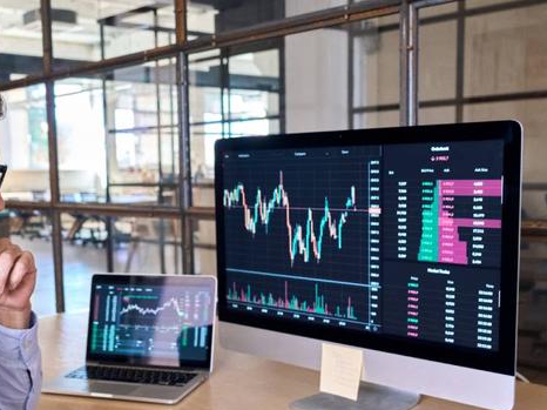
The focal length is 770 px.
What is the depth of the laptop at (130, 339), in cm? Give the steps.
Endpoints: (46, 384), (200, 384)
Actual span ~ 35.0 cm
Span in the image = 200 - 46 = 154 px
Distance from the camera = focal length * actual span / span in the image = 770 * 35.0 / 154 = 175.0 cm
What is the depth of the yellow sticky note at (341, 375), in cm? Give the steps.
Endpoints: (341, 345), (341, 397)
Actual span ~ 9.7 cm
Span in the image = 397 - 345 = 52 px
Distance from the camera = focal length * actual span / span in the image = 770 * 9.7 / 52 = 143.6 cm
